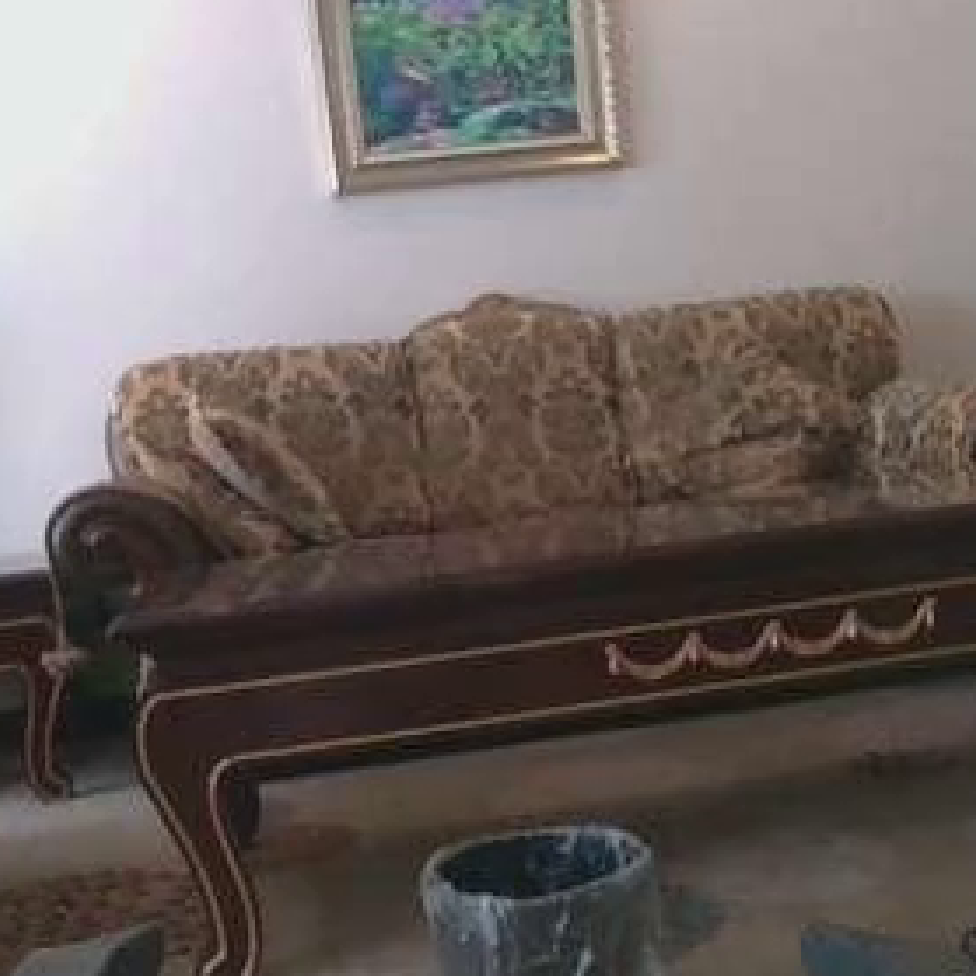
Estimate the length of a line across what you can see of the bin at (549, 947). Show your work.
Real size: about 20.6 cm
Edges: (435, 955), (658, 940)
Apparent size = sqrt((658 - 435)^2 + (955 - 940)^2) = 224 px
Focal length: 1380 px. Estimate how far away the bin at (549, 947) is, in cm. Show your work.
Distance = focal length * real size / apparent size = 1380 * 20.6 / 224 = 126.9 cm
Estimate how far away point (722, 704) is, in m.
2.875
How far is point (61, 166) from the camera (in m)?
3.557
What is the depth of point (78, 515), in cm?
277.6
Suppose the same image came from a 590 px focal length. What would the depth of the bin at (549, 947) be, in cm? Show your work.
Distance = focal length * real size / apparent size = 590 * 20.6 / 224 = 54.3 cm
